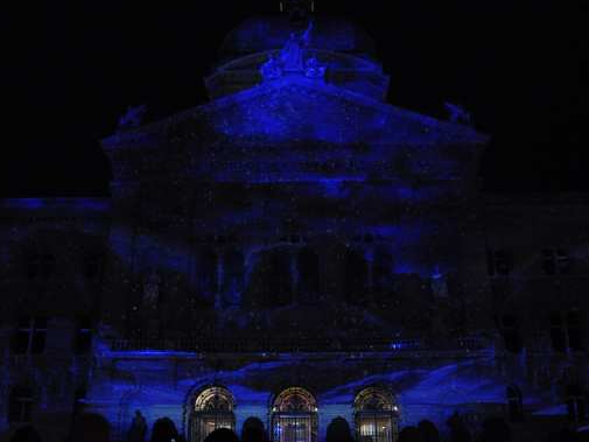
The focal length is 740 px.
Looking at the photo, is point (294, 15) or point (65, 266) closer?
point (65, 266)

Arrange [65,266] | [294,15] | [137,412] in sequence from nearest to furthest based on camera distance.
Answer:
[137,412] → [65,266] → [294,15]

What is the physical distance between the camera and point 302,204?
3054cm

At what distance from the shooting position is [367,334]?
28.5 meters

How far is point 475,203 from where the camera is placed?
30508 millimetres

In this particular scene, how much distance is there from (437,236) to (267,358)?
8.55 m

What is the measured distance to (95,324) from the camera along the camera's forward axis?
103 feet

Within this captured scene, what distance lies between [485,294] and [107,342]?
581 inches

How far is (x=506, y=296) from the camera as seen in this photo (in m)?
31.5

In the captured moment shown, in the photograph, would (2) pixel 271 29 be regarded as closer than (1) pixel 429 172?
No

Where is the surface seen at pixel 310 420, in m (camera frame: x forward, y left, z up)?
(27.48, -0.60, -7.40)

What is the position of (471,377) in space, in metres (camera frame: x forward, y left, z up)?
(27.37, -6.54, -5.77)

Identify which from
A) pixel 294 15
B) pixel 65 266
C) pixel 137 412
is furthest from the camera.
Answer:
pixel 294 15

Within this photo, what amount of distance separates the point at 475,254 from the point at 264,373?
9685mm

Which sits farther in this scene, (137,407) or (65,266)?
(65,266)

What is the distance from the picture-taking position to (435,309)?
2886 centimetres

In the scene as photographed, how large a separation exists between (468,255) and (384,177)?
4.69m

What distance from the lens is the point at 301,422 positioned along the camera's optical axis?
2751 centimetres

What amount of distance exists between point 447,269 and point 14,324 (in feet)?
60.7

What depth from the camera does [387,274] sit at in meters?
30.0

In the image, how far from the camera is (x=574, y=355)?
99.9 ft

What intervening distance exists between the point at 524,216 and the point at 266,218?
11.5 metres

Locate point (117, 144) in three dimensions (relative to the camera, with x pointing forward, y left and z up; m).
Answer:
(31.76, 7.68, 3.33)
